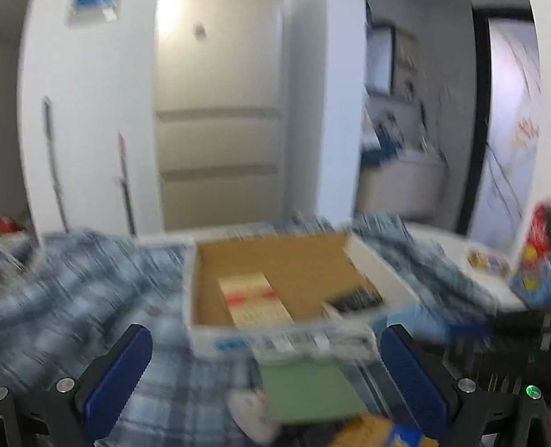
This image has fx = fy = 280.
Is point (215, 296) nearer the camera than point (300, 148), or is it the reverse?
point (215, 296)
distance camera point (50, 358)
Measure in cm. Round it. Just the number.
17
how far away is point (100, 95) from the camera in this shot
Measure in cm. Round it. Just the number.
120
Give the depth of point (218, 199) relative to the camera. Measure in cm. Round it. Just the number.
116
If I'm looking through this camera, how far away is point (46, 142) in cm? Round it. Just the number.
114
